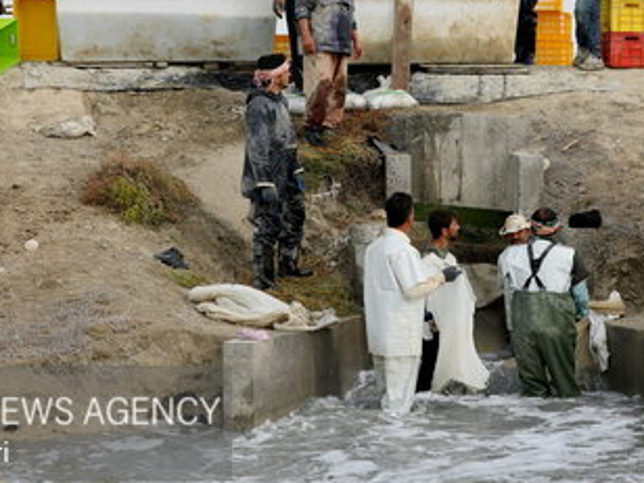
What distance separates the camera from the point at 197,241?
53.3ft

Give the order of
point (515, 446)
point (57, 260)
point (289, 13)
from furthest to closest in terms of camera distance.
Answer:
point (289, 13) > point (57, 260) > point (515, 446)

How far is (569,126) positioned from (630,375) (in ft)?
16.4

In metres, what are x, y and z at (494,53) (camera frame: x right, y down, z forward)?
(1.93, -2.11, 19.56)

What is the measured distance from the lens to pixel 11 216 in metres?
15.8

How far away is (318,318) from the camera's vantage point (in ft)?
47.7

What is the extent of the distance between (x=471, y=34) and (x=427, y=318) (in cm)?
634

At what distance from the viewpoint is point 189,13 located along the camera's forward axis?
1949cm

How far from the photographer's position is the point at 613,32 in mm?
20280

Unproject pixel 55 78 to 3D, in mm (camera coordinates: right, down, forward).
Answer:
(-2975, -1824, 19724)

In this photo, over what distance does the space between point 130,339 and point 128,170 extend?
3.75 meters

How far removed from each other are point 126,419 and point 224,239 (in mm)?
3854

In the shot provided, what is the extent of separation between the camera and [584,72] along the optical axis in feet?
65.1

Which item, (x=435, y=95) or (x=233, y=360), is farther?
(x=435, y=95)

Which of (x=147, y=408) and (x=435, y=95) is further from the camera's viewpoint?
(x=435, y=95)

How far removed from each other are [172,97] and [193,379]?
699cm

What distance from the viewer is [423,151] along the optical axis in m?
17.9

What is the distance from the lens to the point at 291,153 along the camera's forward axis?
15.0 meters

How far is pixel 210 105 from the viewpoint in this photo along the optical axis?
63.4 ft

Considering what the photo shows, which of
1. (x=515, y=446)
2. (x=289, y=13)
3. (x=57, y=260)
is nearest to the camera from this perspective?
(x=515, y=446)

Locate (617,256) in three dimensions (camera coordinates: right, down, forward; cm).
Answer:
(270, 14, 1591)

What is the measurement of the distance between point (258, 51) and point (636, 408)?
24.9 feet
